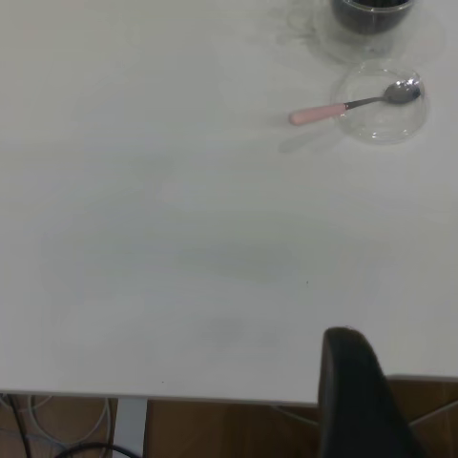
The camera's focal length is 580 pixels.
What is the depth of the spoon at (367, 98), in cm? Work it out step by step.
Real size ≈ 12.6 cm
Edges: (289, 115), (420, 88)
Size in the image = √((420 - 289)² + (115 - 88)²) = 134 px
Depth = focal length · real size / size in the image = 580 · 12.6 / 134 = 54.5 cm
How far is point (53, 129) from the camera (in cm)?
55.7
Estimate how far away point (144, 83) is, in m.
0.576
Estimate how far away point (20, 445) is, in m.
1.236
